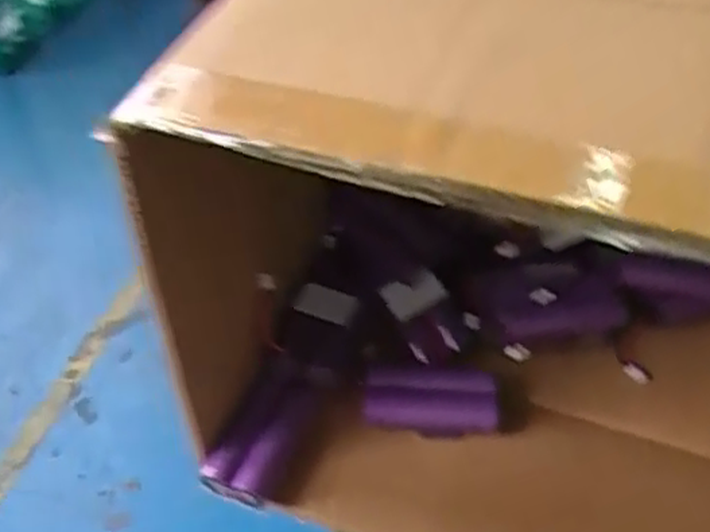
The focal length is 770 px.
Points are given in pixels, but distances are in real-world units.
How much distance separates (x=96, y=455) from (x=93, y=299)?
13.07 inches

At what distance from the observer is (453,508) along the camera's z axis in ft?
1.199

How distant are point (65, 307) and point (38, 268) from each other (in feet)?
0.364

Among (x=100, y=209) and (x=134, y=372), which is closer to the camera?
(x=134, y=372)

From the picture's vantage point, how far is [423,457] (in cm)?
38.0

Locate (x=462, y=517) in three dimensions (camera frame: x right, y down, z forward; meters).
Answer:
(0.051, 0.119, 0.363)

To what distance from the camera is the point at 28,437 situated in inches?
50.24

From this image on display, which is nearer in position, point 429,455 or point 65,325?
point 429,455

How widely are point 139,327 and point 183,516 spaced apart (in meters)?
0.339

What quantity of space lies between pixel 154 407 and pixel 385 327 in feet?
3.082

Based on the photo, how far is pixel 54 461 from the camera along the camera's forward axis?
4.023ft

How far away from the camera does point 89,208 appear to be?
59.54 inches

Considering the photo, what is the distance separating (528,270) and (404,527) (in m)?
0.164

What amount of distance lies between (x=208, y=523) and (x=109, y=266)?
0.553 metres

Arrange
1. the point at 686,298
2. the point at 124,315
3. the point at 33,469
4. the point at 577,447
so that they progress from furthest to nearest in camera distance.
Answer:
1. the point at 124,315
2. the point at 33,469
3. the point at 686,298
4. the point at 577,447

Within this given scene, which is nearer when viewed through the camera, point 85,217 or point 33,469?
point 33,469

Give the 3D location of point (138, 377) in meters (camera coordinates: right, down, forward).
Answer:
(-0.370, 0.191, 1.297)

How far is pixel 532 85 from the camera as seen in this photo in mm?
227

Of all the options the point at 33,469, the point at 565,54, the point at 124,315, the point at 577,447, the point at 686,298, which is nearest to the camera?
the point at 565,54

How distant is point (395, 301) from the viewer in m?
0.413

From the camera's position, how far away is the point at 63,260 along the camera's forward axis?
147.6 centimetres

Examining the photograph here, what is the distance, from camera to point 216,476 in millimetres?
364

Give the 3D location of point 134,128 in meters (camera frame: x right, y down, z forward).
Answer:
(-0.066, -0.041, 0.227)
